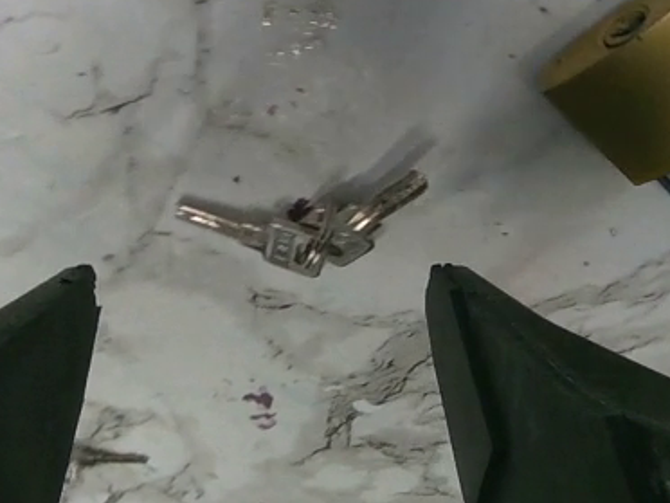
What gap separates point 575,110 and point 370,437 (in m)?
0.136

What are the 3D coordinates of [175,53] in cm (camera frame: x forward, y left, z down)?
(15.2, 3.5, -4.4)

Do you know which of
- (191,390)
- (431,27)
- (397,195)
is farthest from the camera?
(191,390)

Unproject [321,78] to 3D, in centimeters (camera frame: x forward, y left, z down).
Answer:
(15.2, 0.3, -3.8)

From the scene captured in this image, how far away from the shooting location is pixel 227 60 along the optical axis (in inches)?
5.98

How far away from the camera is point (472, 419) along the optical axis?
12.8 centimetres

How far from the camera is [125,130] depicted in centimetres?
16.8

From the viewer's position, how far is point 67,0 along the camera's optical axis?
0.482 ft

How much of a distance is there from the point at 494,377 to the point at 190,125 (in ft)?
0.303

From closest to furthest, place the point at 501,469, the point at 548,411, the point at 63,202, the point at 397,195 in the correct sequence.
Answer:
the point at 548,411 < the point at 501,469 < the point at 397,195 < the point at 63,202

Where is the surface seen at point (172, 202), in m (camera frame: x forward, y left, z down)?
(0.181, 0.042, -0.013)

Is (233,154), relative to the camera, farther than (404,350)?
No

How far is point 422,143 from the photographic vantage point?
160mm

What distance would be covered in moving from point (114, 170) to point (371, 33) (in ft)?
0.249

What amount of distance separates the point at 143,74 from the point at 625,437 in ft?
0.416

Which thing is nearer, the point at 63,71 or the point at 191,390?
the point at 63,71

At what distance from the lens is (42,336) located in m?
0.118

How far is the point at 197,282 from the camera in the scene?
19.9 cm

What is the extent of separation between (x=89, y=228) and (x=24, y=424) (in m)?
0.089

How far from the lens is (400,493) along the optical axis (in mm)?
255

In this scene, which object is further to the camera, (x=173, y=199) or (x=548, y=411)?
(x=173, y=199)

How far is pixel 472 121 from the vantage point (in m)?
0.154
